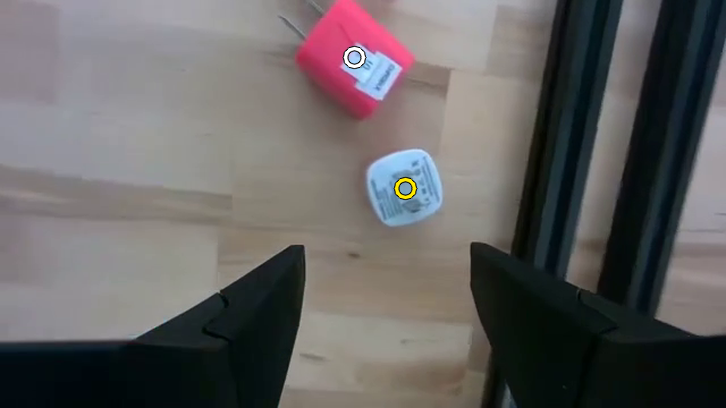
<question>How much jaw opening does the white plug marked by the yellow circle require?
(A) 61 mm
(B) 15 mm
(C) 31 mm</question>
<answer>(C)</answer>
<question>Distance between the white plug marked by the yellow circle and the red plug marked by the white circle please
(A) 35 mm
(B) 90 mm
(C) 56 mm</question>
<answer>(C)</answer>
